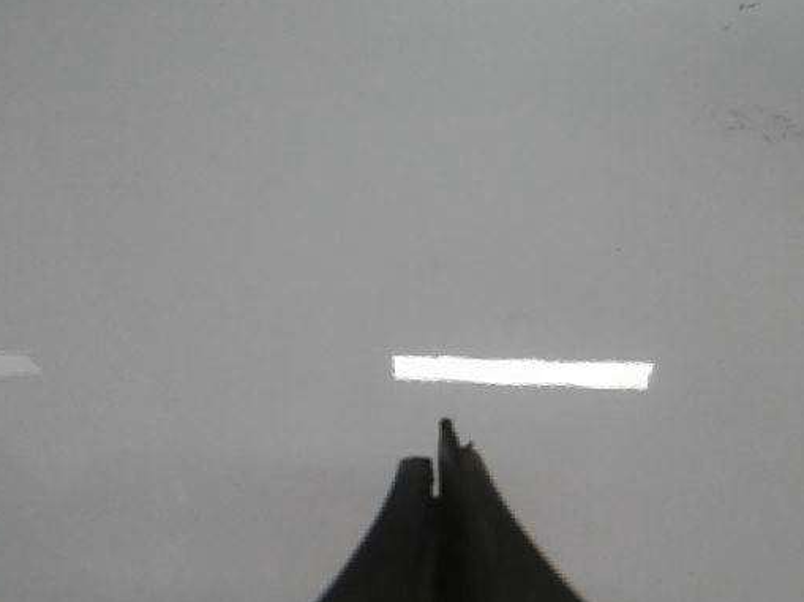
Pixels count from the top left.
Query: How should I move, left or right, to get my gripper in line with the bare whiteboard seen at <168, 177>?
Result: left
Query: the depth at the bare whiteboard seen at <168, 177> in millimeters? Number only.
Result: 350
